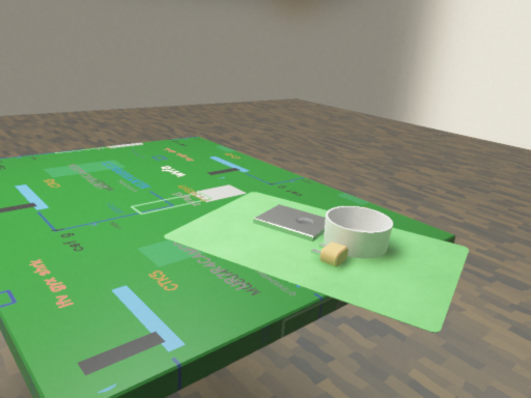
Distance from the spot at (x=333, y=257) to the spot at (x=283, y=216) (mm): 151
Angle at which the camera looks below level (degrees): 21
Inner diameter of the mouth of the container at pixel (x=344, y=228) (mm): 87
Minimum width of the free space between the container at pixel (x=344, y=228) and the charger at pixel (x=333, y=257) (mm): 6
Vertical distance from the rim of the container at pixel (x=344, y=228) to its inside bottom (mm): 33
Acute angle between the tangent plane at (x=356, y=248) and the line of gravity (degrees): 3
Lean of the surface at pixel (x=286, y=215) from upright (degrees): 90
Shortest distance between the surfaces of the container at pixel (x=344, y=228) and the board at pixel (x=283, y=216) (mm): 5
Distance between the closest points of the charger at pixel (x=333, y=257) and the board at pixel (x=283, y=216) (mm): 28
